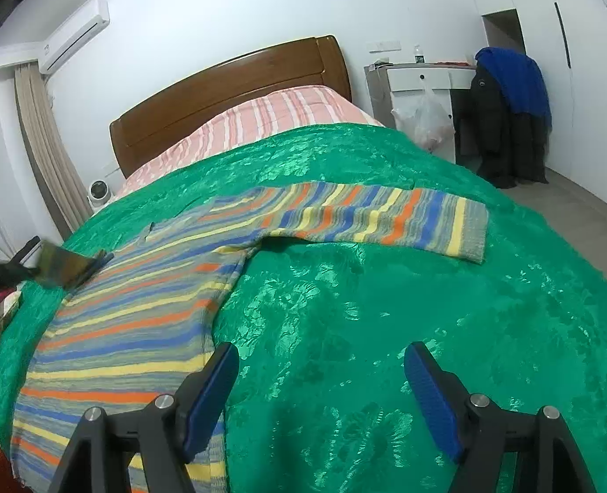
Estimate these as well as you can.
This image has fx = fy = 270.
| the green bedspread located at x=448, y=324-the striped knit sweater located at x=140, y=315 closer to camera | The green bedspread. |
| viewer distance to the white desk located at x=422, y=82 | 138 cm. |
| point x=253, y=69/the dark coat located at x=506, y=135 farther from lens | Point x=253, y=69. |
